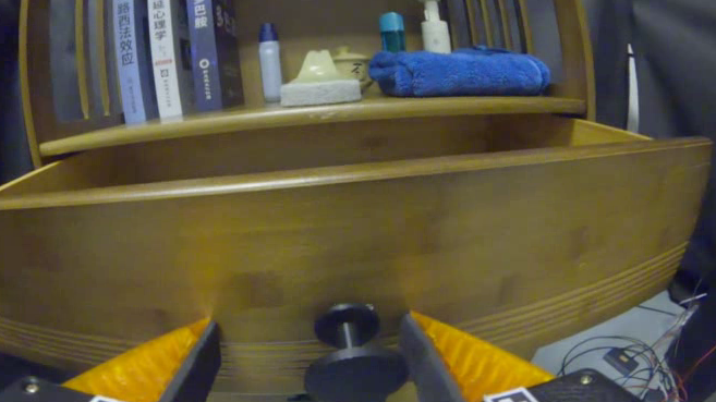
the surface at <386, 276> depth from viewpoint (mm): 141
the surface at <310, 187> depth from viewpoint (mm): 123
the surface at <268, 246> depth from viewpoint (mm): 129
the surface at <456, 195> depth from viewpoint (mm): 133
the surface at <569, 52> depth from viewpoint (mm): 280
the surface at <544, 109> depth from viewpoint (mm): 292
